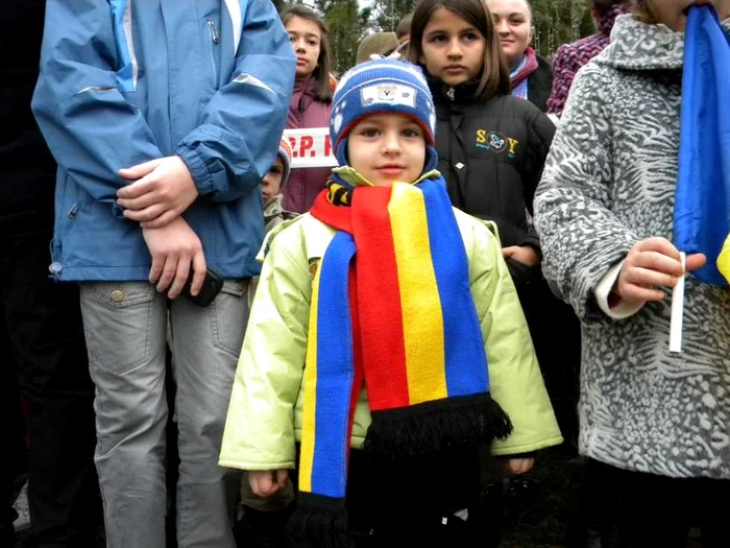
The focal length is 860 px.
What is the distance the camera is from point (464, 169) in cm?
281

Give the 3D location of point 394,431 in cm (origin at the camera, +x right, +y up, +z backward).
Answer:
(7, -37, -205)

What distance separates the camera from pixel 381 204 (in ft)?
7.25

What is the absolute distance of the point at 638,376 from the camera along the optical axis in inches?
74.7

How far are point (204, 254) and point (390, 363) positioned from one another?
660 millimetres

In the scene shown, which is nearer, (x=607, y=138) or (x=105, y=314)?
(x=607, y=138)

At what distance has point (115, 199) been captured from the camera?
2275mm

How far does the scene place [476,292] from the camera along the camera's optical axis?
2.30m

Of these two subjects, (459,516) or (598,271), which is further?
(459,516)

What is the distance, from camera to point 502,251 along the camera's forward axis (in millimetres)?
2582

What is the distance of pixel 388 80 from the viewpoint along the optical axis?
2365 millimetres

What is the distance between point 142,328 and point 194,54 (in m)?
0.77

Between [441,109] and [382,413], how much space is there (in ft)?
4.10

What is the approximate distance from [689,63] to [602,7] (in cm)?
168

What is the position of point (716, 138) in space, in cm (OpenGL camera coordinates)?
(73, 28, -180)

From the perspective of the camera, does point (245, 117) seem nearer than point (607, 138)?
No

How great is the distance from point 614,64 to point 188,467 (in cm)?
154

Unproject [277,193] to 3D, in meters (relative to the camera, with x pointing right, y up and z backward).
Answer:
(-0.37, 0.34, -3.63)

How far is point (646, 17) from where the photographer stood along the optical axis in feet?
6.27

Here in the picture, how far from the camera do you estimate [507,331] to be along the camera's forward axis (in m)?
2.26

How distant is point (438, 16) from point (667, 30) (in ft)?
3.89
